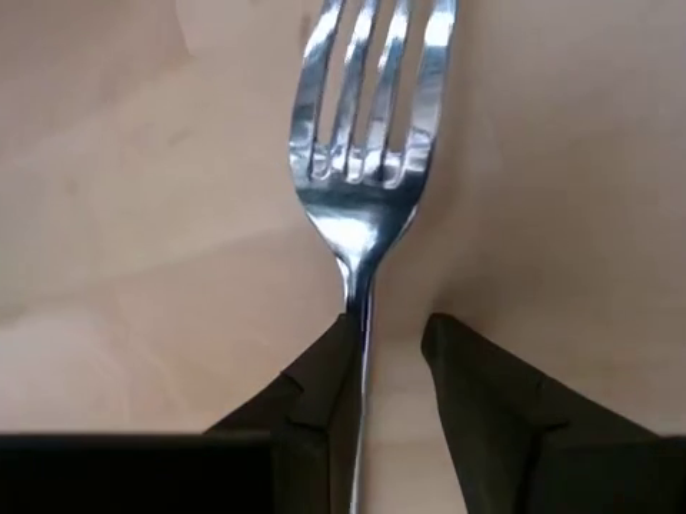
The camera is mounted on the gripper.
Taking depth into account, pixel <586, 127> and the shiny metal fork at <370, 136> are 0.039 metres apart.
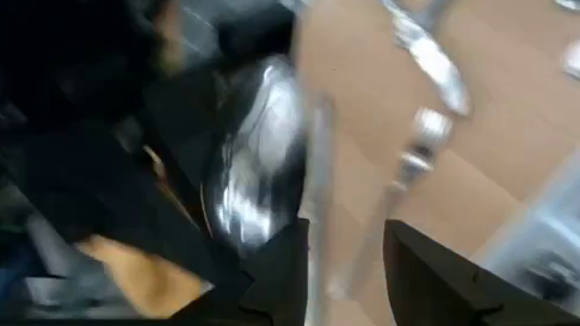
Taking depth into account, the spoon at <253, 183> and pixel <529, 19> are 0.263 metres apart.
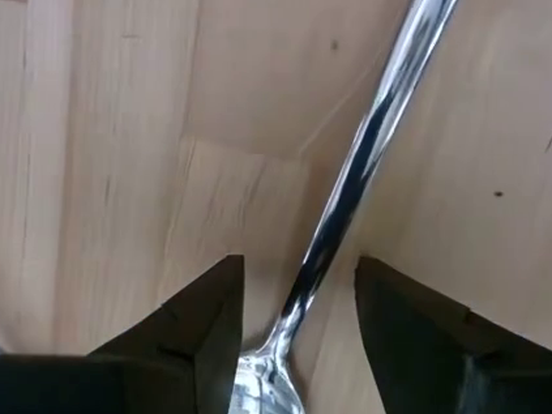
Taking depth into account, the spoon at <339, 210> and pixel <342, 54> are 0.037 metres apart.
